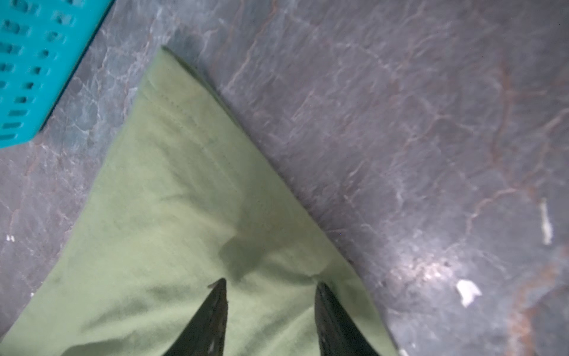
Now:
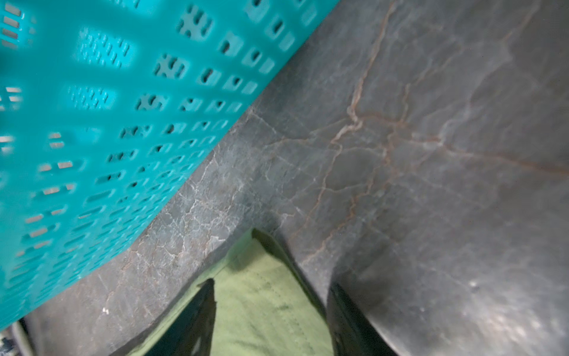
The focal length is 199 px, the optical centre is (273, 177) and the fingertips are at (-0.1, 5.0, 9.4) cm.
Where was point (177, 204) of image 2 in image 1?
[86, 61]
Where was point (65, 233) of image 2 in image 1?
out of view
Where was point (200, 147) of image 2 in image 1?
out of view
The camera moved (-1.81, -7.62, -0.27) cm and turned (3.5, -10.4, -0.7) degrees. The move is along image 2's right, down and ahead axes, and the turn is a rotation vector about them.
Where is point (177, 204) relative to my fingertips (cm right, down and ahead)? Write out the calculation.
Same point in image 1: (86, 61)
Lens distortion: small
Without the rotation = (86, 61) rotated by (-3.5, 10.4, 0.7) degrees = (150, 89)
Disparity in y = 89 − 204 = -115 px
Pixels from centre = 89 − 177 = -88 px
Depth = (focal length × move down − pixels from centre × move ahead) / disparity = (199 × (-7.62) − (-88) × (-0.27)) / (-115) = (-1516.38 − 23.76) / (-115) = -1540.14 / (-115) = 13.4 cm
Right of the camera ≈ -6.5 cm
Down from the camera ≈ 1.6 cm
Offset = (right, down, depth) − fingertips = (-6.5, 1.6, 13.4) − (-0.1, 5.0, 9.4) = (-6.4, -3.4, 4.0) cm
If I closed now, would that point be between the fingertips? no
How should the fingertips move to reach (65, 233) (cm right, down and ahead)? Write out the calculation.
Same point in image 1: out of view, so can't triangulate
Depth ≈ 8.8 cm
Right of the camera ≈ -9.1 cm
Down from the camera ≈ 2.3 cm
Offset = (right, down, depth) − fingertips = (-9.1, 2.3, 8.8) − (-0.1, 5.0, 9.4) = (-9.0, -2.7, -0.6) cm
If I closed now, would that point be between the fingertips? no
